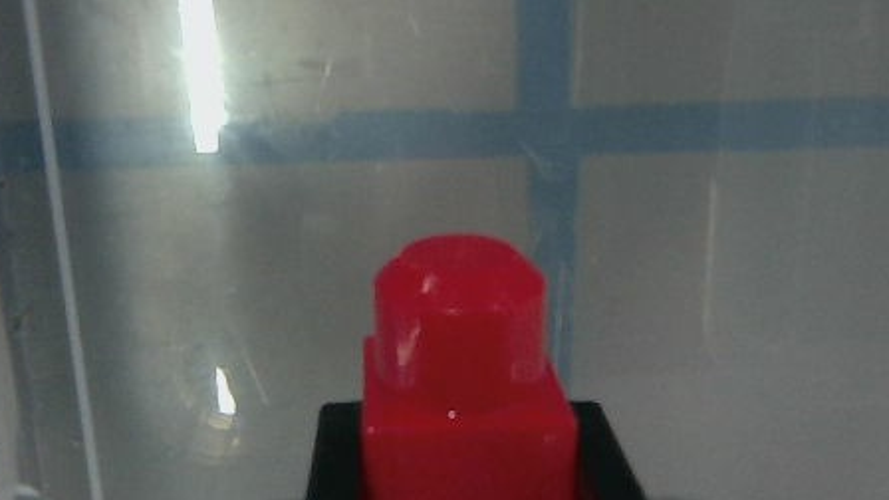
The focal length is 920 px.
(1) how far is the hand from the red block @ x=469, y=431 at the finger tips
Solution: 1.4 in, roughly.
